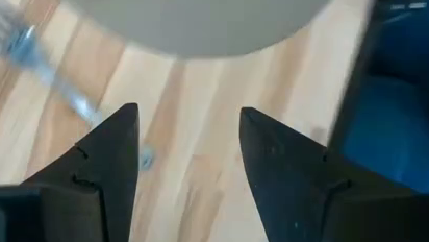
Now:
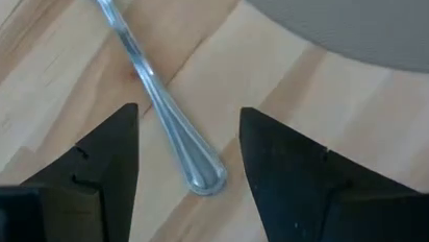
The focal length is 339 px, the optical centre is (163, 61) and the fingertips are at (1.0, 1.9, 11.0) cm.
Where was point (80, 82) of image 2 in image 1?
[39, 129]
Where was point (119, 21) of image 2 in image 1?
[56, 76]
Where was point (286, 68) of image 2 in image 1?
[163, 84]
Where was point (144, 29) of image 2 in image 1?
[73, 78]
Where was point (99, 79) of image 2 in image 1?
[52, 122]
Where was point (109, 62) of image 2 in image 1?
[55, 108]
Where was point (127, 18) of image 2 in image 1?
[60, 73]
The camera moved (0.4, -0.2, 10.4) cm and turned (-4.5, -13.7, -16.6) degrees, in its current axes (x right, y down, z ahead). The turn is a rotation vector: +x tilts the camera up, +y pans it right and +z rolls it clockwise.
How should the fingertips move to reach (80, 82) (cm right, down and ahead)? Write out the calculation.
Same point in image 1: (39, 129)
Lens distortion: small
Without the rotation = (39, 129) rotated by (4.5, 13.7, 16.6) degrees = (115, 74)
Disparity in x = 115 − 80 = 35 px
Pixels from centre = 115 − 163 = -48 px
Depth = (focal length × move right − pixels from centre × move ahead) / disparity = (339 × 0.4 − (-48) × 10.4) / 35 = (135.6 − (-499.2)) / 35 = 634.8 / 35 = 18.1 cm
Right of the camera = (x − centre x) × depth / focal length = (80 − 163) × 18.1 / 339 = -4.4 cm
Down from the camera = (y − centre y) × depth / focal length = (82 − 61) × 18.1 / 339 = 1.1 cm
Offset = (right, down, depth) − fingertips = (-4.4, 1.1, 18.1) − (1.0, 1.9, 11.0) = (-5.4, -0.8, 7.1) cm
Between the fingers? no
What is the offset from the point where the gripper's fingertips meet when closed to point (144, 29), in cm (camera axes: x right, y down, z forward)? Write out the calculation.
Same point in image 1: (73, 78)
Lens distortion: small, but there's too little parallax to triangulate reliably
Estimated depth ≈ 17.6 cm
Right of the camera = (x − centre x) × depth / focal length = (144 − 163) × 17.6 / 339 = -1.0 cm
Down from the camera = (y − centre y) × depth / focal length = (29 − 61) × 17.6 / 339 = -1.7 cm
Offset = (right, down, depth) − fingertips = (-1.0, -1.7, 17.6) − (1.0, 1.9, 11.0) = (-2.0, -3.6, 6.6) cm
Between the fingers? no
